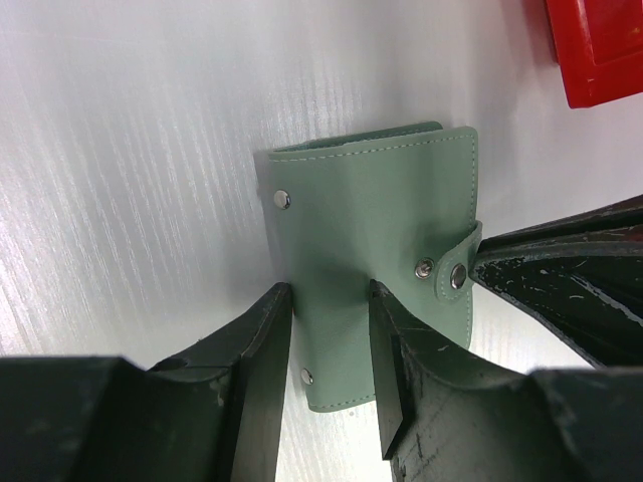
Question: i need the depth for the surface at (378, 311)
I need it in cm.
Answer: It's about 11.4 cm away.

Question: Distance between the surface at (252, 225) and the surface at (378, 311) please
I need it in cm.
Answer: approx 5.6 cm

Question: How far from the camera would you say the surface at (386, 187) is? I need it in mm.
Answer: Around 139 mm.

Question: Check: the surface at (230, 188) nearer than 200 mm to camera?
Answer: Yes

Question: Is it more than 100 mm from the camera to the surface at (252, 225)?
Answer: Yes

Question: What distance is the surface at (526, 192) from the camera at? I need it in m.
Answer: It's about 0.186 m away.

